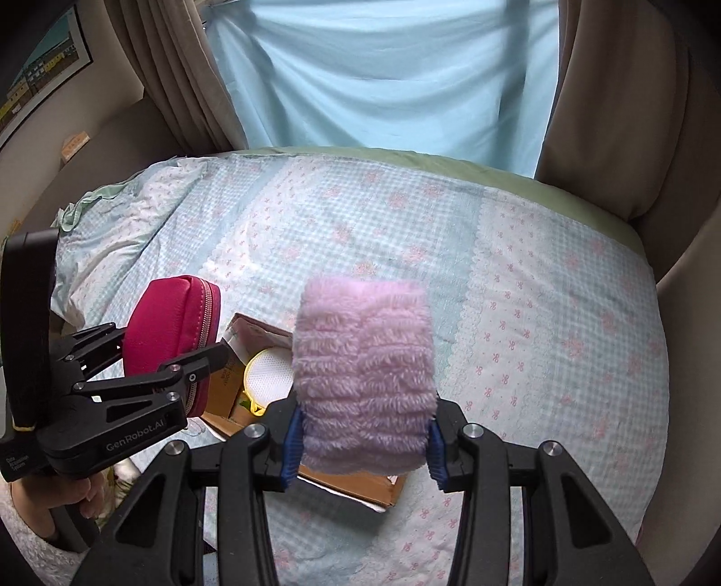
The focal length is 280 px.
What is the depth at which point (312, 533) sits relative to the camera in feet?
1.04

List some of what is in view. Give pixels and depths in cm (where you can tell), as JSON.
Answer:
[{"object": "beige wall", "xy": [690, 361]}, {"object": "fluffy pink cloth", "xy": [365, 379], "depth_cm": 8.5}, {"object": "box", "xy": [361, 489], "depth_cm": 28.4}, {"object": "pouch", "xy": [174, 343], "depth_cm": 14.3}]

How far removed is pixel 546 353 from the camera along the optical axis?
400 millimetres

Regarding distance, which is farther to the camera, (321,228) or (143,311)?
(321,228)

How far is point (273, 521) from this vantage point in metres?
0.33

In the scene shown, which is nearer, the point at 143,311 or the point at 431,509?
the point at 143,311

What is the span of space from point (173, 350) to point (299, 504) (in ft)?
1.13

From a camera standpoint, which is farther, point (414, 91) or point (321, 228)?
point (414, 91)

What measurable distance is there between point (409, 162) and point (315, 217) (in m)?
0.31

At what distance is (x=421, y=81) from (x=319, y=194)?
1.761 ft

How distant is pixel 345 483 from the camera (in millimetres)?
289

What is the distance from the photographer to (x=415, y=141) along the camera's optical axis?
882 mm

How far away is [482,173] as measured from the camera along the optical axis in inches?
24.68

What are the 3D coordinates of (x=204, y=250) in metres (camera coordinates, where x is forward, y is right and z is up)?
(0.646, -0.419, 0.156)

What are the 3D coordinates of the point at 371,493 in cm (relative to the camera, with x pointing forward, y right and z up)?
(27.8, 1.2, -22.0)

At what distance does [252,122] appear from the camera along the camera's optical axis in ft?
3.34

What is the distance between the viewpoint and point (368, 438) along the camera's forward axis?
0.09 meters

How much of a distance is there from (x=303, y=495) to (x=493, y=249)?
568 mm
